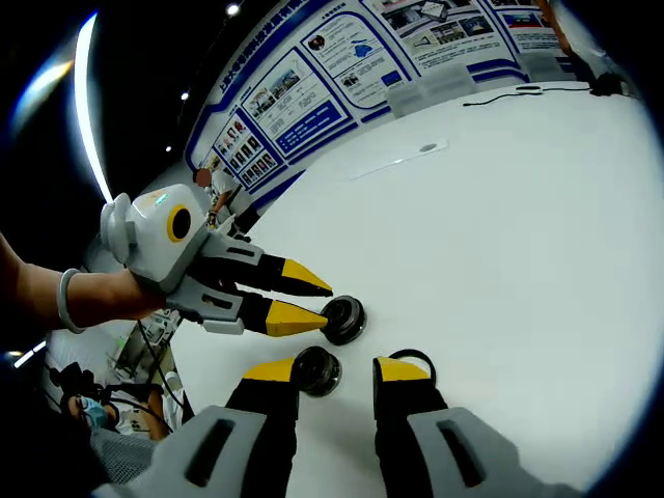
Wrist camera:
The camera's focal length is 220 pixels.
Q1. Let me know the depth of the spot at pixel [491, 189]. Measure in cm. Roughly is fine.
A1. From the viewpoint of this photo, the spot at pixel [491, 189] is 20 cm away.

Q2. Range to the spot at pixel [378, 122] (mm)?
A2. The camera is separated from the spot at pixel [378, 122] by 1916 mm.

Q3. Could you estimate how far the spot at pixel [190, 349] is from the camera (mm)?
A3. The z-distance from the camera to the spot at pixel [190, 349] is 383 mm.

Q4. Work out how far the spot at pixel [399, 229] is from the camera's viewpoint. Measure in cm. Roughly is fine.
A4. From where the picture was taken, the spot at pixel [399, 229] is about 26 cm away.

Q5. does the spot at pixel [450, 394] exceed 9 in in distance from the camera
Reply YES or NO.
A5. NO

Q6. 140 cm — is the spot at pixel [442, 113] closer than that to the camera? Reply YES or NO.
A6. YES

